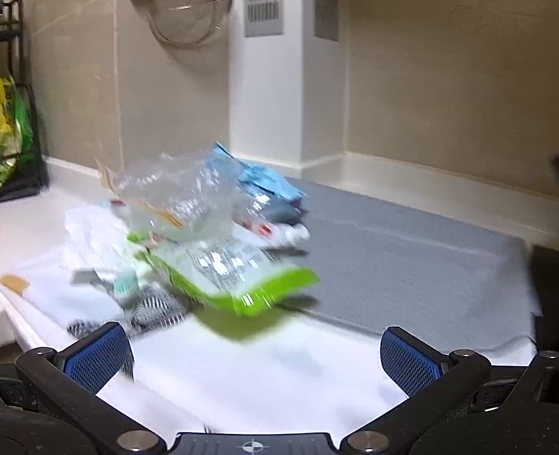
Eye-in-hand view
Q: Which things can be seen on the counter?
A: Plastic packaging, a green and white packet, a blue wrapper, white tissue, a checkered cloth, a grey mat
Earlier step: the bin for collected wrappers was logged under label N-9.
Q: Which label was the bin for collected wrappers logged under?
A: The bin was logged under label N-9.
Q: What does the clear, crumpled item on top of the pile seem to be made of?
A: It seems to be made of thin, see-through plastic.
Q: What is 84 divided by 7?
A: 12
Q: Please identify which of the spot located at column 236, row 272 and the strainer located at column 190, row 2 is nearest the camera.
A: spot located at column 236, row 272
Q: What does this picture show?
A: A gripper faces a white counter with a pile of plastic packaging and other clutter beside a grey mat, in front of a tiled wall.
